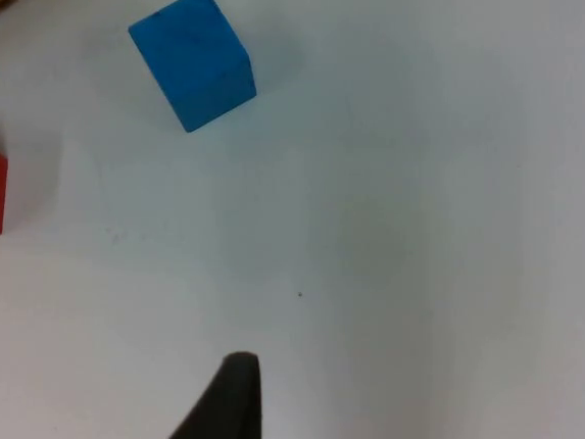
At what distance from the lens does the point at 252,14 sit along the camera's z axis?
399 mm

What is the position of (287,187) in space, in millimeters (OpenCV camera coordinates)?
(-3, -19, 371)

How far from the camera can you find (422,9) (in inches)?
15.62

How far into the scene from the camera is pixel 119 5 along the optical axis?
40.4 cm

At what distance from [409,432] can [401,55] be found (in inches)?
8.77

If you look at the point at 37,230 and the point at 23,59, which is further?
the point at 23,59

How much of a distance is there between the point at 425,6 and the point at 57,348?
0.303 m

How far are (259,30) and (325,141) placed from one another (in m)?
0.085

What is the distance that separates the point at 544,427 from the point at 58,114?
13.10 inches

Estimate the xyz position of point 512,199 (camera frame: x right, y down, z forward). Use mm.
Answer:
(127, -12, 365)

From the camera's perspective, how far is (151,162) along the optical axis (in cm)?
37.7

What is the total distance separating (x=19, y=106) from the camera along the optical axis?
38.8 cm

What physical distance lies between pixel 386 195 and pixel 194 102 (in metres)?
0.123

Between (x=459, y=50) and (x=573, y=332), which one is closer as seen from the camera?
(x=573, y=332)

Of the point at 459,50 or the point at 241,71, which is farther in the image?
the point at 459,50

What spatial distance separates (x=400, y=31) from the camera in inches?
15.50

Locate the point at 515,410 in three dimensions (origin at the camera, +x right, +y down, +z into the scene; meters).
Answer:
(0.119, 0.103, 0.336)

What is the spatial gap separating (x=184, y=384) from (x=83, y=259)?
9.4 cm

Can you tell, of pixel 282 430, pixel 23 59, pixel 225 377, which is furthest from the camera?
pixel 23 59

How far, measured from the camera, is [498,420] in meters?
0.335

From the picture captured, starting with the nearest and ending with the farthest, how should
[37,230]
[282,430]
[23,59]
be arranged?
[282,430] < [37,230] < [23,59]

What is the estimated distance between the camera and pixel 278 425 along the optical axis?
0.337 meters

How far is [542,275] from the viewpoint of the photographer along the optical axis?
0.353 m
